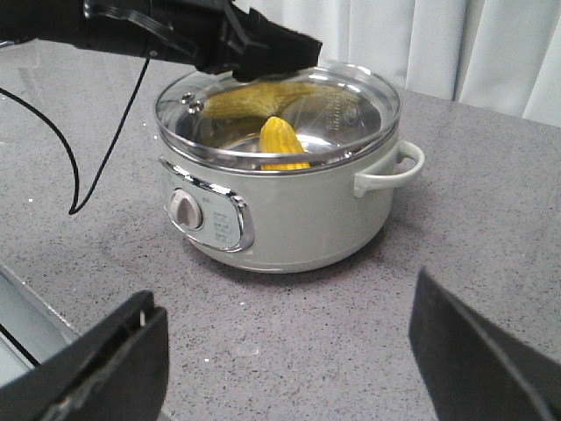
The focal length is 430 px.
depth reading for the spot at column 301, row 329: 38.5 cm
proximity winner the spot at column 331, row 203 vs the spot at column 138, row 267: The spot at column 331, row 203
the spot at column 245, row 409 depth from viewpoint: 33.2 cm
